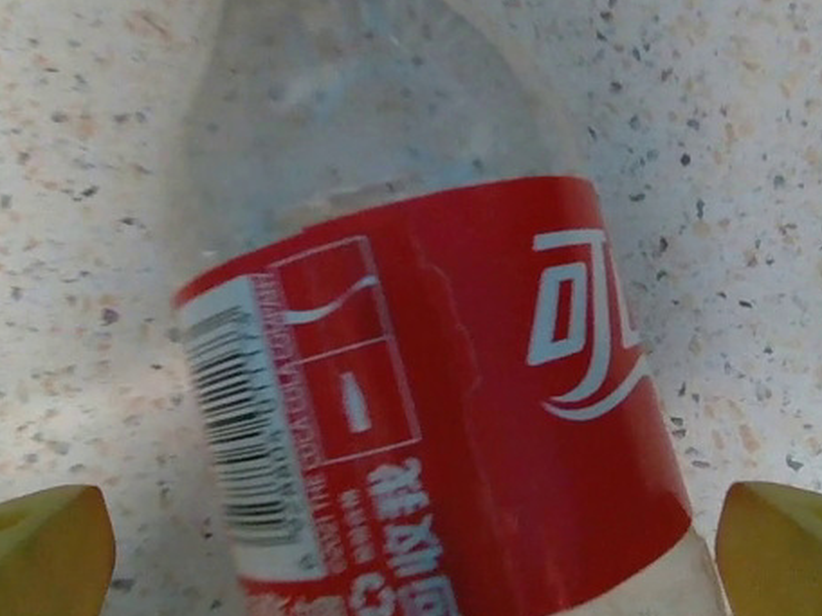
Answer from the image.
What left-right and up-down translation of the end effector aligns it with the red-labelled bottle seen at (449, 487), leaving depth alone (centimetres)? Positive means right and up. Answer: 0.4, 1.8
